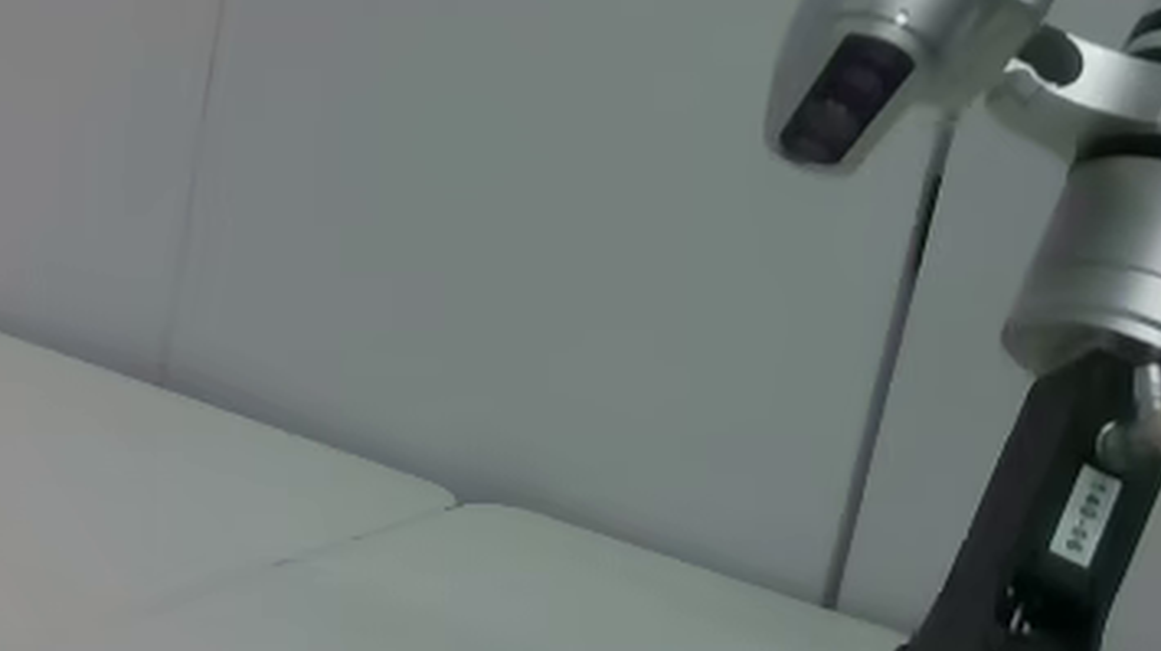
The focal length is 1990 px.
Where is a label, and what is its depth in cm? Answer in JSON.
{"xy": [1090, 505], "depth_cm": 43.5}
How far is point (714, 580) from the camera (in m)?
0.867
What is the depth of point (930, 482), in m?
0.831
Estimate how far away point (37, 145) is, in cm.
100.1
